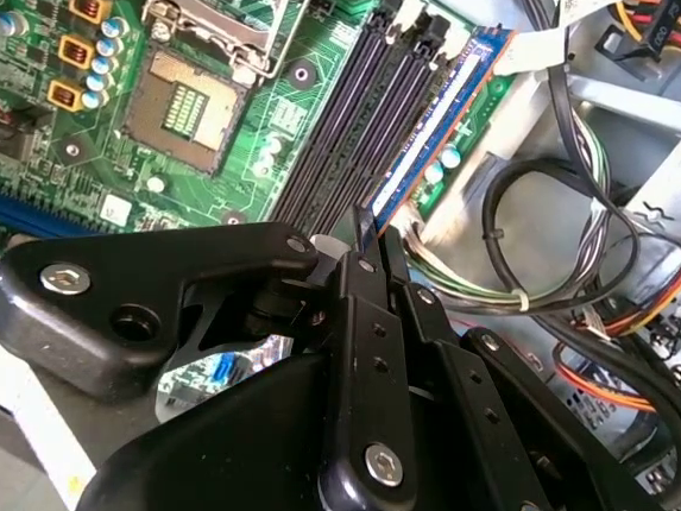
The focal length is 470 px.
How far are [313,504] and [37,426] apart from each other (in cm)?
3.9

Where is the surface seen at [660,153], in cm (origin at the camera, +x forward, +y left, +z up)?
(21.9, -15.2, 4.8)

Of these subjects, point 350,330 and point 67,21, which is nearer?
point 350,330

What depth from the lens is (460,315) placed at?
260 mm

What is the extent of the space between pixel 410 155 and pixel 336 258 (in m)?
0.05

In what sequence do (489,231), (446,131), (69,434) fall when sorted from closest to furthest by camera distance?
(69,434), (446,131), (489,231)

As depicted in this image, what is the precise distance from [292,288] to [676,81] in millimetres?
201

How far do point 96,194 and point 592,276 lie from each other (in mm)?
220

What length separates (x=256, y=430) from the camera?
0.07m

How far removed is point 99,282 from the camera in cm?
7.2

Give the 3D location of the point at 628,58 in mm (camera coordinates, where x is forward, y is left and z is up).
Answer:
(196, -123, 84)

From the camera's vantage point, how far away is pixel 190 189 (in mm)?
218

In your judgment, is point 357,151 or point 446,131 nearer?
point 446,131

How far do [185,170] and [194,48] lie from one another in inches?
2.07

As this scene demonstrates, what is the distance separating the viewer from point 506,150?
0.712 feet

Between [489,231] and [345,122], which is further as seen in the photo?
[489,231]

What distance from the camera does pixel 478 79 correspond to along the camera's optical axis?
0.15 meters

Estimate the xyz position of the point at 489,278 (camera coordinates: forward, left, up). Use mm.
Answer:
(255, -81, -13)

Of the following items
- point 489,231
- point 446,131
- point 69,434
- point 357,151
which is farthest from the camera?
point 489,231

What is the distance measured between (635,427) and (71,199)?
29.0 centimetres

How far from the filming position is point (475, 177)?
227 millimetres

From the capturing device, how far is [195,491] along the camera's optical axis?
0.179 feet

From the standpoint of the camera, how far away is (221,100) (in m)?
0.20
